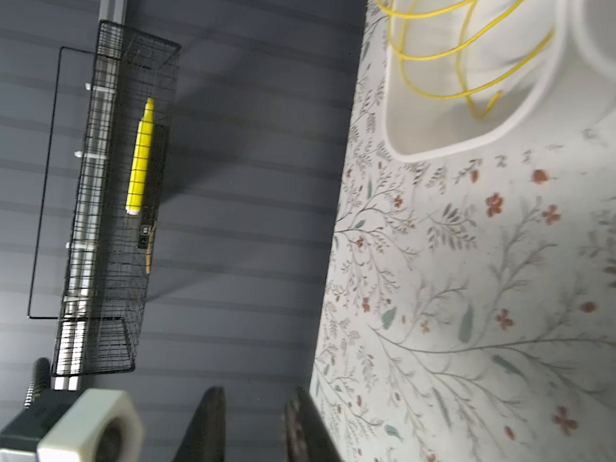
Prompt: From fingertips to the yellow marker-like stick at 141,155, what's the distance?
Response: 35.2 centimetres

